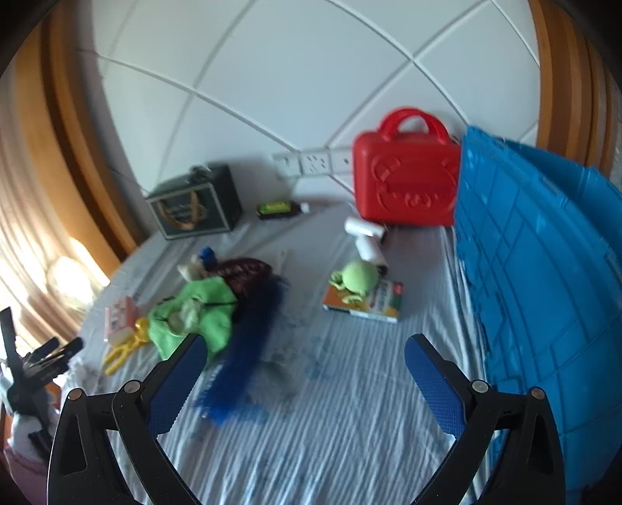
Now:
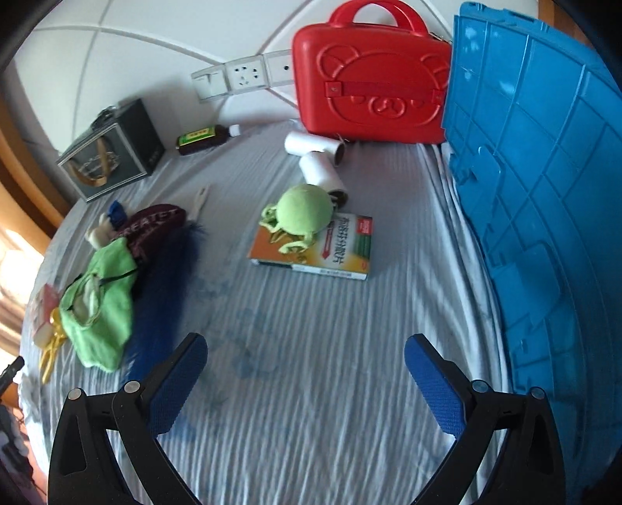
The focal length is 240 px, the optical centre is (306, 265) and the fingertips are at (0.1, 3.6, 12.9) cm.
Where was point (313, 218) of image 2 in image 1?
[366, 282]
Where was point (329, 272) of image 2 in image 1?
[373, 317]
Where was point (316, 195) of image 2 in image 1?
[369, 267]
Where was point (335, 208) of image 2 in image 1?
[380, 276]
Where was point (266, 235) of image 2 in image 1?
[334, 290]
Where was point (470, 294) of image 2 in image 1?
[466, 333]
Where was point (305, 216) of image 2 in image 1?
[361, 280]
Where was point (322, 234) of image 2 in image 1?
[370, 292]
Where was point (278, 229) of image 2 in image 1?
[343, 287]
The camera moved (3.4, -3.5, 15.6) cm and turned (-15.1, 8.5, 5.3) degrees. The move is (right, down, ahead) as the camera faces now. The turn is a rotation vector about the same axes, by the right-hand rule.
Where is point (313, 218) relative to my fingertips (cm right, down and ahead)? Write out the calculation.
Same point in image 1: (366, 282)
Lens distortion: too large to triangulate
Depth by eye ≈ 25.7 cm
Right of the camera = (x - centre x) * depth / focal length = (313 - 306) * 25.7 / 240 = 0.7 cm
Down from the camera = (y - centre y) * depth / focal length = (218 - 265) * 25.7 / 240 = -5.0 cm
Offset = (right, down, depth) - fingertips = (0.7, -5.0, 25.7) - (0.1, 3.6, 12.9) = (0.6, -8.6, 12.8) cm
Would the fingertips close on that exact spot? no
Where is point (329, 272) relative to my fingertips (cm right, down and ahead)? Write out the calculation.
Same point in image 1: (373, 317)
Lens distortion: too large to triangulate
Depth by eye ≈ 27.3 cm
Right of the camera = (x - centre x) * depth / focal length = (329 - 306) * 27.3 / 240 = 2.6 cm
Down from the camera = (y - centre y) * depth / focal length = (272 - 265) * 27.3 / 240 = 0.8 cm
Offset = (right, down, depth) - fingertips = (2.6, 0.8, 27.3) - (0.1, 3.6, 12.9) = (2.5, -2.8, 14.4) cm
Would the fingertips close on that exact spot? no
